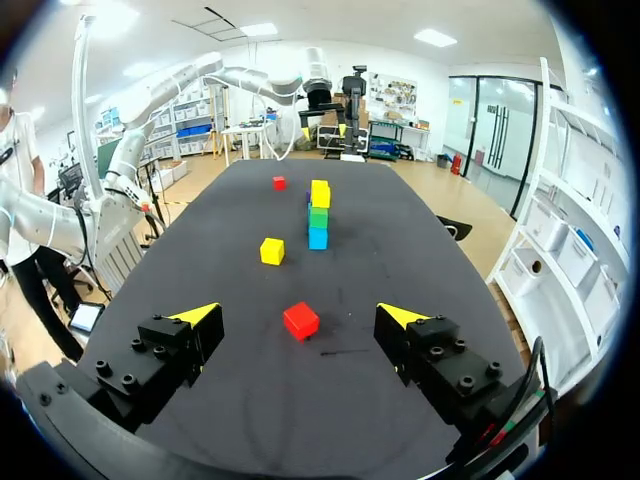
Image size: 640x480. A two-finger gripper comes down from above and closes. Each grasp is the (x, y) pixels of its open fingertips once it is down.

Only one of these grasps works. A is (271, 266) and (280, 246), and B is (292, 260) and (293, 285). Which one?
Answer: A

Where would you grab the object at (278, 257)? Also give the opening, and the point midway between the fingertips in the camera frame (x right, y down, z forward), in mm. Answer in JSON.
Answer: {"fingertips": [[259, 252], [288, 258]], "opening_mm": 52, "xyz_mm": [-55, 39, 352]}

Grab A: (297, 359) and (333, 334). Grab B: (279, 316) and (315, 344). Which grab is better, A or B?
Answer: B

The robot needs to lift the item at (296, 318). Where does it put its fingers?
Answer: [[279, 343], [321, 309]]

